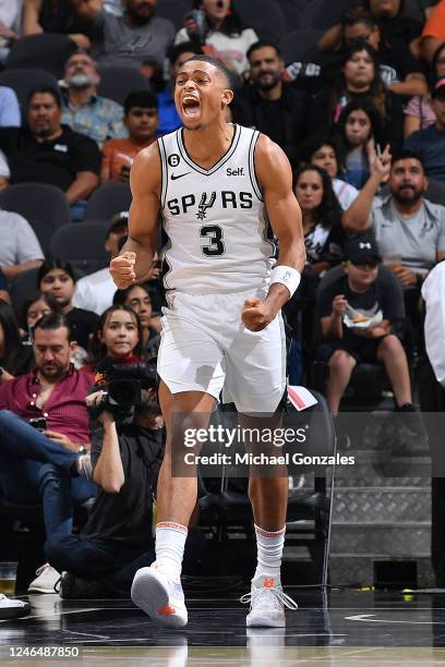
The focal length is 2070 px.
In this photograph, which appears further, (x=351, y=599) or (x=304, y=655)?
(x=351, y=599)

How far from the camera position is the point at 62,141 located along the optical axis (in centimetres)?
1723

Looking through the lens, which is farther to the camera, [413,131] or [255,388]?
[413,131]

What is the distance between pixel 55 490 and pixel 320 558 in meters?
1.51

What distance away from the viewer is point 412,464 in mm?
12472

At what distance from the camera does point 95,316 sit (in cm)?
1359

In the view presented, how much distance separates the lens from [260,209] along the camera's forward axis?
8181 millimetres

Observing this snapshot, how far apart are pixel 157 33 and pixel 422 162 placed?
5616 mm

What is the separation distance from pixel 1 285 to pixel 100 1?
616 cm

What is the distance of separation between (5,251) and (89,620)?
7429 millimetres

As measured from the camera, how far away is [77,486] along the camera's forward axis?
36.7 ft

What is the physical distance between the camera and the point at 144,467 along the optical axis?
10.7m

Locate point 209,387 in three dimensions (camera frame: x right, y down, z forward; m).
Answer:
(-0.05, 0.21, 7.91)

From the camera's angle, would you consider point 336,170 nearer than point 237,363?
No

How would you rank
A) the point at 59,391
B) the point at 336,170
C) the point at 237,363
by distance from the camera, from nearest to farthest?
the point at 237,363 < the point at 59,391 < the point at 336,170

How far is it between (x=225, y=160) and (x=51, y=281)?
5.90 m

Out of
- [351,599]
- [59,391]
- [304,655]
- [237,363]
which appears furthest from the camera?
[59,391]

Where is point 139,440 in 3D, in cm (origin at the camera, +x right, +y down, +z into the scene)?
(-44, 56, 1086)

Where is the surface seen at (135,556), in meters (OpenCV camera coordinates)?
(-0.44, 1.13, 10.46)

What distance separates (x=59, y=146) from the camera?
56.5 ft

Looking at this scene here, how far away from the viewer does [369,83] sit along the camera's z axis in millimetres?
16731

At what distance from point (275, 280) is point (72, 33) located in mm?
13024

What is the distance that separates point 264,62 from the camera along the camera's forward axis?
17.3 meters
